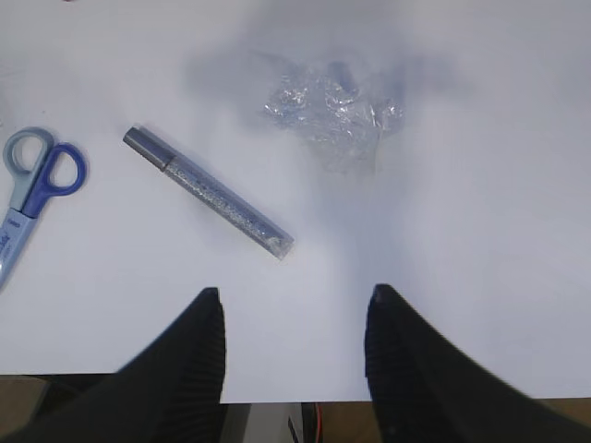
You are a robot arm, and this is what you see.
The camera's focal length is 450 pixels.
- direct distance pixel (x=30, y=304)–pixel (x=213, y=181) (inches): 6
- depth of pixel (x=221, y=17) (inches): 11
- closer one (pixel (x=164, y=301), pixel (x=394, y=357)): pixel (x=394, y=357)
- sensor-to-pixel (x=213, y=181) distance (inches): 12
- distance camera to pixel (x=30, y=304) (inches): 13
- pixel (x=164, y=301) ↔ pixel (x=394, y=357) distance (inches): 10
